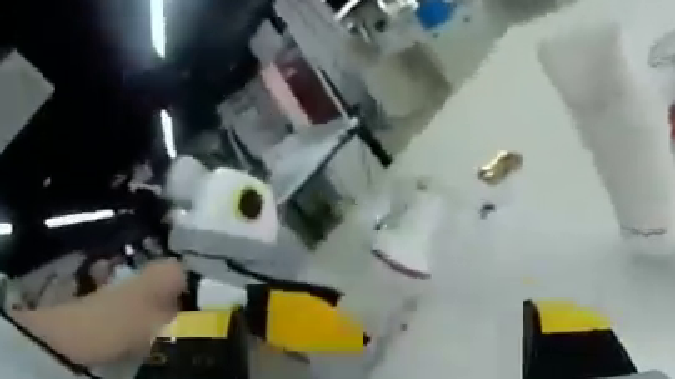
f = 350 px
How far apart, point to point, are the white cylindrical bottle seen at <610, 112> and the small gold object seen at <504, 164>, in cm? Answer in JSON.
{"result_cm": 33}
